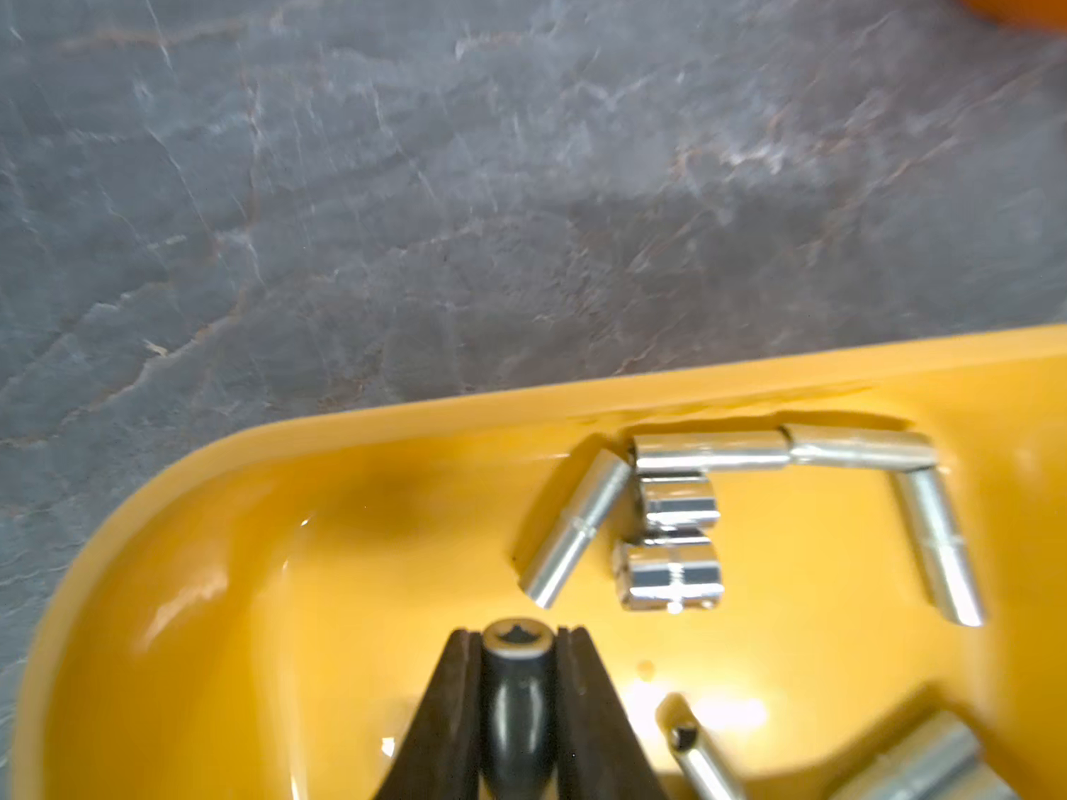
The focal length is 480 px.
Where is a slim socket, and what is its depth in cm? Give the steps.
Position in the image: (599, 491)
Endpoints: (531, 599), (619, 457)
Span in pixels = √((619 - 531)² + (599 - 457)²) = 167 px
Physical span ≈ 4.5 cm
Depth = focal length · physical span / span in pixels = 480 · 4.5 / 167 = 12.9 cm
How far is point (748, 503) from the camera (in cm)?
15.0
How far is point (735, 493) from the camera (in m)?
0.15
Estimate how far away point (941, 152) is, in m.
0.17
